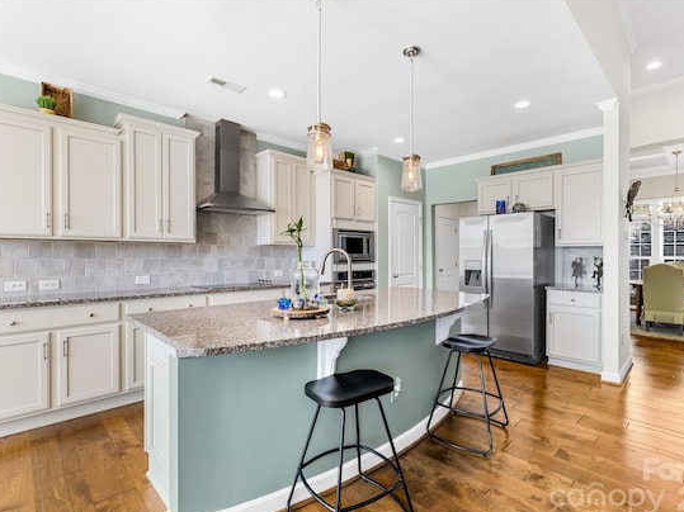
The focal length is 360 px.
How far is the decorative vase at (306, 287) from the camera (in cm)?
199.8
